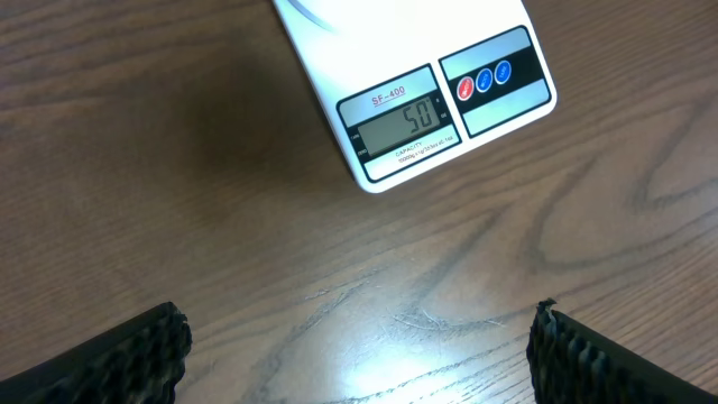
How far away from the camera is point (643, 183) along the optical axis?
10.63 inches

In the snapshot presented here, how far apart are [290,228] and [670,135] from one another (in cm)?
29.3

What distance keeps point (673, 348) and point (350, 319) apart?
9.45 inches

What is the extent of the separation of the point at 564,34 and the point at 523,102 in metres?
0.08

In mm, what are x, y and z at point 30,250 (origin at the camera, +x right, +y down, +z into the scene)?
(-200, 29, 217)

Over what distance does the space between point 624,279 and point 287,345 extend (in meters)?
0.24

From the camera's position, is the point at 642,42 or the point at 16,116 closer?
the point at 16,116

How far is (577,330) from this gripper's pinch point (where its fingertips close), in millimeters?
51

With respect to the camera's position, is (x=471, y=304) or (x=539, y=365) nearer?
(x=539, y=365)

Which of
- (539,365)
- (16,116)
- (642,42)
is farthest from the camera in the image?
(642,42)

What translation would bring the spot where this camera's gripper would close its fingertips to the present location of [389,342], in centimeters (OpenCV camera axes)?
(1.9, 5.9, 14.4)

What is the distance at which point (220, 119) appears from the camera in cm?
23.5

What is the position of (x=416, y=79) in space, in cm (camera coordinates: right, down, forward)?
(3.4, -7.8, 23.1)

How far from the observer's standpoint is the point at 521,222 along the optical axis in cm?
25.6

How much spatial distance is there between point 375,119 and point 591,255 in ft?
0.61

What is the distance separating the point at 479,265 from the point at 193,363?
0.640ft

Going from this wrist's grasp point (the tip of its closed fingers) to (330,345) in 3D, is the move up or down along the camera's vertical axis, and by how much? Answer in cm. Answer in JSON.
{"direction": "down", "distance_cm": 5.8}

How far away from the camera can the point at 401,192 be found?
0.25 meters

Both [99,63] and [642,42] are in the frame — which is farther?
[642,42]

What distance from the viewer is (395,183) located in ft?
0.76

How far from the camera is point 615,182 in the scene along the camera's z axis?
0.27 meters

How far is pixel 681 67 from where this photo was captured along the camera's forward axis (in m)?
0.28

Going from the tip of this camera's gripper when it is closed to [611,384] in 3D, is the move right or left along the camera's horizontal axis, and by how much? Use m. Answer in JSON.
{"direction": "right", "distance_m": 0.049}

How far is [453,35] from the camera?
23.4cm

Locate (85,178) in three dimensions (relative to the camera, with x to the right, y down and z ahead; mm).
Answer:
(-171, -14, 223)

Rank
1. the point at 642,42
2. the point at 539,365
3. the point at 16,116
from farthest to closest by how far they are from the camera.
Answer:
the point at 642,42 > the point at 16,116 > the point at 539,365

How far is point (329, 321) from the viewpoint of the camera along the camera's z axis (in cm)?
23.6
